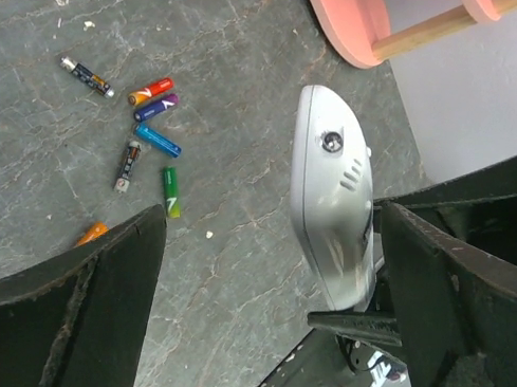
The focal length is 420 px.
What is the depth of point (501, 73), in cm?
63.9
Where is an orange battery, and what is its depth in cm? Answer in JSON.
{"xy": [164, 85], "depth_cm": 36.0}
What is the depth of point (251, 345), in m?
0.388
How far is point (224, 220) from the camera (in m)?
0.393
